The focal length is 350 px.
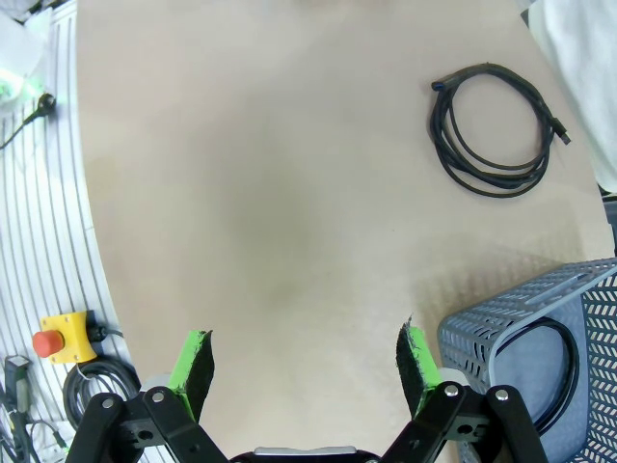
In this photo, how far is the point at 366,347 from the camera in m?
0.323

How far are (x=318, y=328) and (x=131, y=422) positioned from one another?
0.254 metres

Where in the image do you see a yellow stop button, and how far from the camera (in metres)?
(63,338), 0.398 metres

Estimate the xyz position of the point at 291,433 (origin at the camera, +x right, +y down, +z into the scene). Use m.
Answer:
(-0.017, 0.198, 0.316)

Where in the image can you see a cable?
(492, 130)

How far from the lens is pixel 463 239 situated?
0.331 m

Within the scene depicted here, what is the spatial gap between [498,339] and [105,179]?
0.392 meters

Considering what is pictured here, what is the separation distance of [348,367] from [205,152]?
0.255 meters

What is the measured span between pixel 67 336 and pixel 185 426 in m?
0.462

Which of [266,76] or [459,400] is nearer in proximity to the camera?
[459,400]

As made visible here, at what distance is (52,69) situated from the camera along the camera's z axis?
0.474 meters

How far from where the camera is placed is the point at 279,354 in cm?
32.1

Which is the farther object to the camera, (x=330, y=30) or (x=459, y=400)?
(x=330, y=30)

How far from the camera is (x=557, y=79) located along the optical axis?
1.131 feet

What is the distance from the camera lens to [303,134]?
0.334m

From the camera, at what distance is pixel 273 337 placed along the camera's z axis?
32.2 centimetres

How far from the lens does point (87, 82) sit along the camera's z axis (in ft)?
1.100

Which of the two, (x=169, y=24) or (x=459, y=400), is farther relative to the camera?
(x=169, y=24)

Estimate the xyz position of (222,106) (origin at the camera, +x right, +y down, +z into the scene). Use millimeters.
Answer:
(-89, -137, 335)
